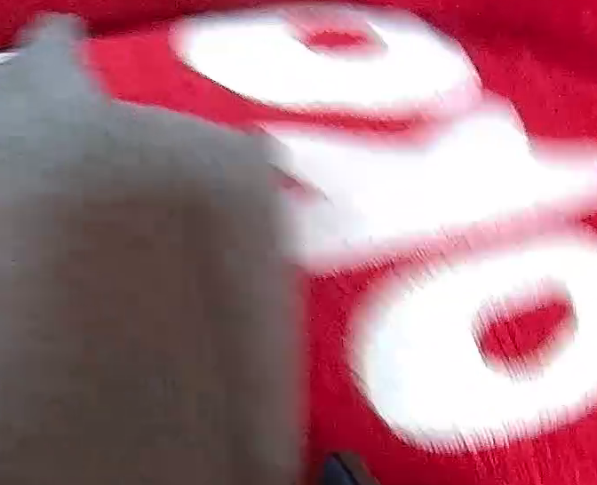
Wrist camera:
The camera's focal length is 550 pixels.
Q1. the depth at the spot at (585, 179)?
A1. I'd say 212 millimeters.

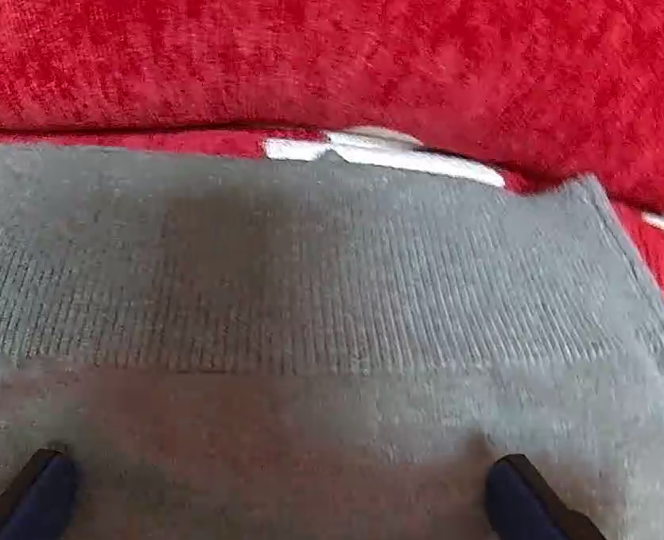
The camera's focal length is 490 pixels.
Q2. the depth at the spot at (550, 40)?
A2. I'd say 119 millimeters.

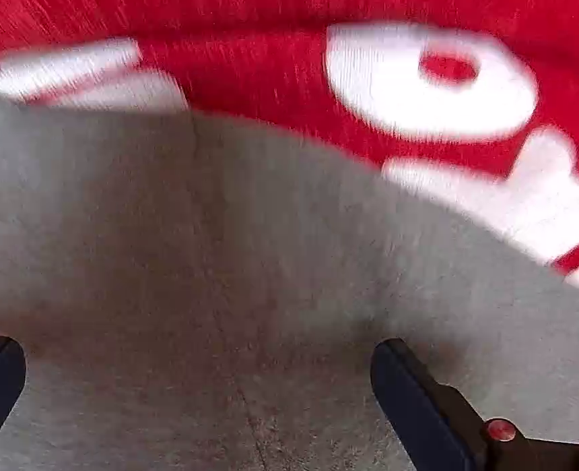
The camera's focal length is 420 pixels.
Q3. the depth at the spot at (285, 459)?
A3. I'd say 107 millimeters.

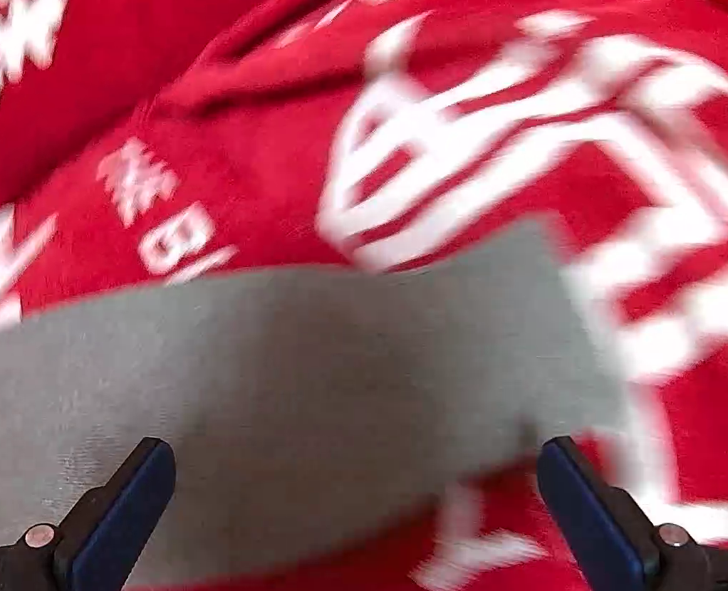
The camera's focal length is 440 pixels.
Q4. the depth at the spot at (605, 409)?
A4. I'd say 126 millimeters.

